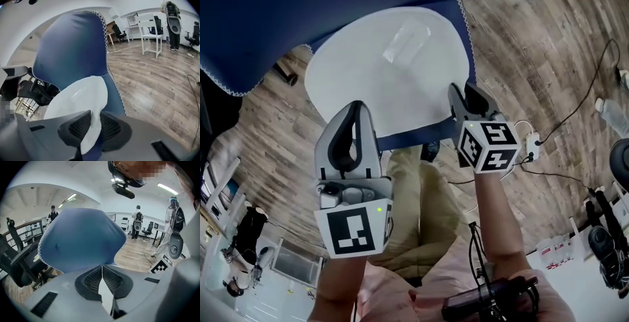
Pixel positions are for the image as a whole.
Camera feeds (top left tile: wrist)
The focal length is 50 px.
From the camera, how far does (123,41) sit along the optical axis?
8.831ft

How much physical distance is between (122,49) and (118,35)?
1415mm

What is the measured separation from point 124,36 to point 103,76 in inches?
126.37

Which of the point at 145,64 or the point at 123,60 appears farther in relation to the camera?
the point at 123,60

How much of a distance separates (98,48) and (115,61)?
1.13 meters

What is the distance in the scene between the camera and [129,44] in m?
1.90

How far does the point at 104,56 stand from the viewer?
0.20m

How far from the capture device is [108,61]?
52.78 inches

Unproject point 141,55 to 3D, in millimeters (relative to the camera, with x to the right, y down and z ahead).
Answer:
(923, -554, 990)

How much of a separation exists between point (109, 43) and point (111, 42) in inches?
45.15

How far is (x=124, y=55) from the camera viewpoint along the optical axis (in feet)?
4.14

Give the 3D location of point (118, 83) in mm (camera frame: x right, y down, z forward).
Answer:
(256, 39, 737)

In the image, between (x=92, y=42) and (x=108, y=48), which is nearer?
(x=92, y=42)

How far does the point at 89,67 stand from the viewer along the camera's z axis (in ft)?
0.75

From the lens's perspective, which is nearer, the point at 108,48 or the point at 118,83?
the point at 118,83

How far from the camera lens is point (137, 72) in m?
0.72

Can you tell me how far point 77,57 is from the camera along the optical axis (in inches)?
7.69

